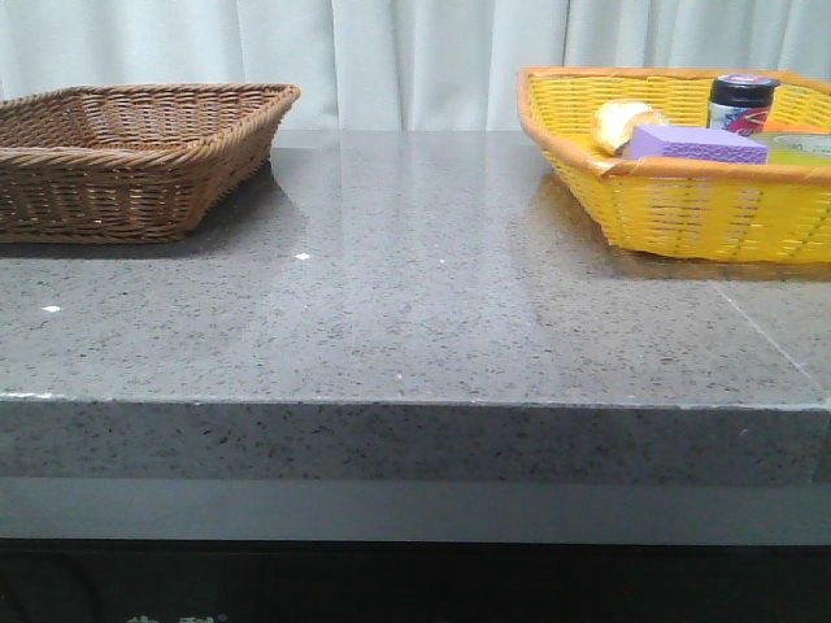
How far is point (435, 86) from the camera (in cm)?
80.9
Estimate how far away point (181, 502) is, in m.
0.295
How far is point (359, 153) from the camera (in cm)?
84.4
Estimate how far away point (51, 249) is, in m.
0.409
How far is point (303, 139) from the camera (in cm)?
84.1
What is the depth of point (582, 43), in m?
0.787
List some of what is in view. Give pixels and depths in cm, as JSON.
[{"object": "brown wicker basket", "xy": [226, 131], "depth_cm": 66.9}, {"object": "white curtain", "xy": [353, 65], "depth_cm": 79.8}]
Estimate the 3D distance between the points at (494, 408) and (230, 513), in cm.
13.8
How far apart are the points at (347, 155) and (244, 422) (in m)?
0.646
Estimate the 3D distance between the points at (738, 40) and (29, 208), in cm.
81.6
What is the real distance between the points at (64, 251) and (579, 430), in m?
0.341
